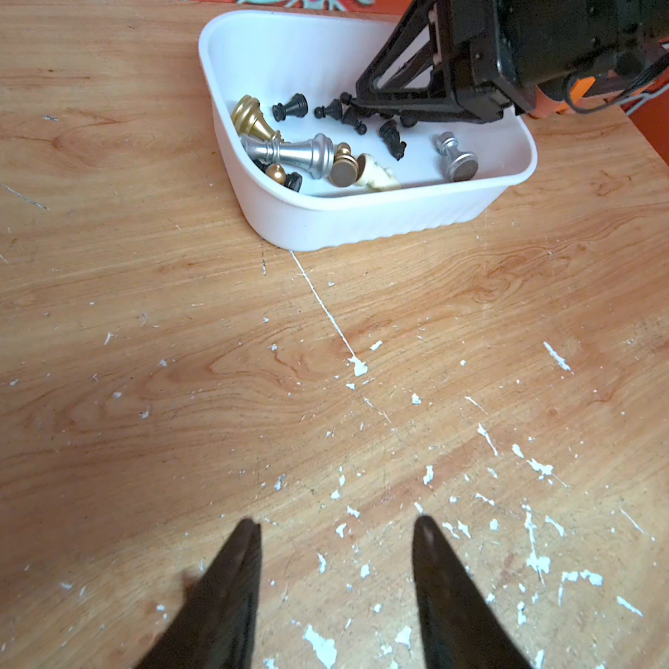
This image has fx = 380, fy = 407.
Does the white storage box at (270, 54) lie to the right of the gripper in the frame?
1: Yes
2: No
2: No
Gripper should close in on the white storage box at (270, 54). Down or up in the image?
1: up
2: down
1: up
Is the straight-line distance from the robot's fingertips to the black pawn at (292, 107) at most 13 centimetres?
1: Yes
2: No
2: No
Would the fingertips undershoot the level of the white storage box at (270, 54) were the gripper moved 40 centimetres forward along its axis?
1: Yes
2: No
2: No
